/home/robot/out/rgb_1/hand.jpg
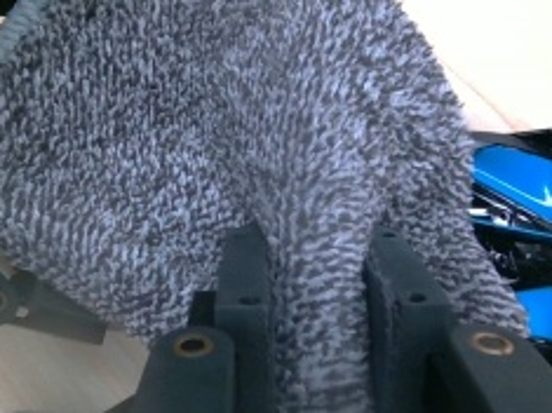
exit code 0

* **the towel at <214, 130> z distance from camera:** 11 centimetres
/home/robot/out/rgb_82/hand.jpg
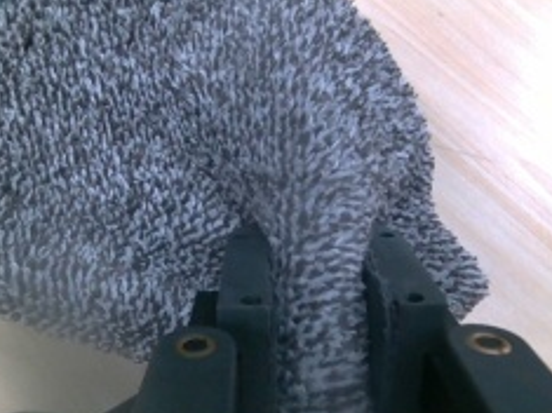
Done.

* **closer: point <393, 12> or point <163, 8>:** Point <163, 8>
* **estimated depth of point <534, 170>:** 19 centimetres
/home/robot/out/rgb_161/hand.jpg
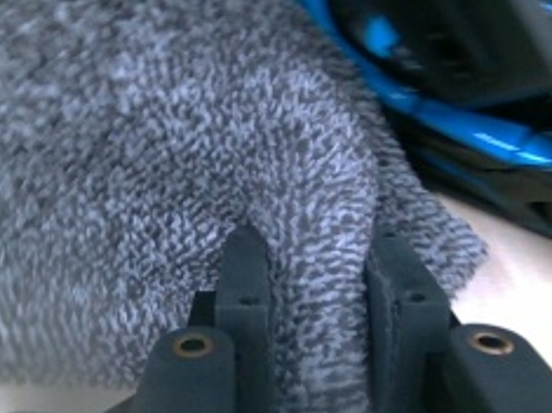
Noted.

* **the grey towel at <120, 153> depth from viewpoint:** 9 centimetres
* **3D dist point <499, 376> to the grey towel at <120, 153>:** 7 centimetres
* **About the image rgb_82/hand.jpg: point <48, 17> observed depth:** 10 centimetres
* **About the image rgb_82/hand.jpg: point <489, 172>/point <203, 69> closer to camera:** Point <203, 69>
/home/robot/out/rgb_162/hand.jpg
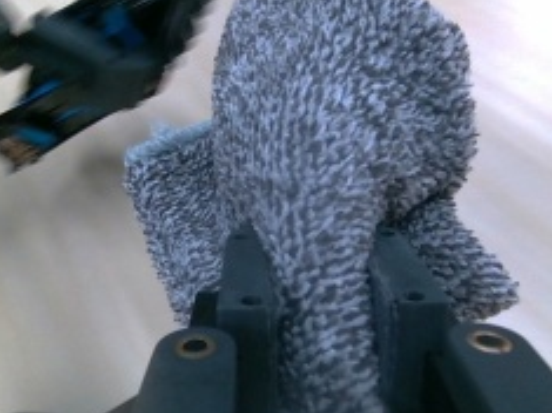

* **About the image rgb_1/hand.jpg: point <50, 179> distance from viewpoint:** 10 centimetres
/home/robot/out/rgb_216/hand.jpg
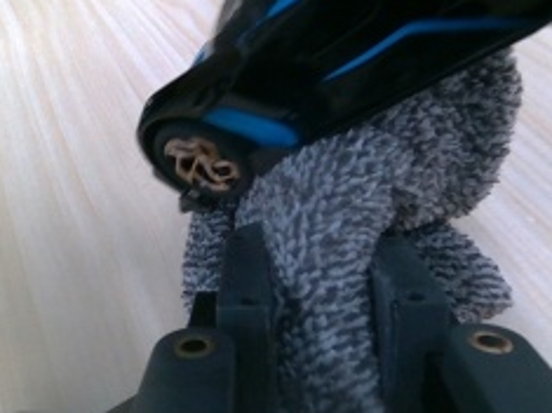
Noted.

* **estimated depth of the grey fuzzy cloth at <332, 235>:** 9 centimetres
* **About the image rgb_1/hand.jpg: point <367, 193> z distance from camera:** 9 centimetres
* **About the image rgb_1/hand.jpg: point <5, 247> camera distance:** 9 centimetres
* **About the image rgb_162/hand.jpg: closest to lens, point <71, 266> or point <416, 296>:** Point <416, 296>
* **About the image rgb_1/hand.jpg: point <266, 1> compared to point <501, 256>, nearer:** Point <266, 1>
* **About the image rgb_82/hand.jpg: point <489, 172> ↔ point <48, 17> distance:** 15 centimetres
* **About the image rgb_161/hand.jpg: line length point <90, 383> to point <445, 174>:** 9 centimetres
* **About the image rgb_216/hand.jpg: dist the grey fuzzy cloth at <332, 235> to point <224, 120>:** 3 centimetres
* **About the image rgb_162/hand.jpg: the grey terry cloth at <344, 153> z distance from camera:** 9 centimetres
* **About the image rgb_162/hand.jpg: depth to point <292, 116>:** 10 centimetres
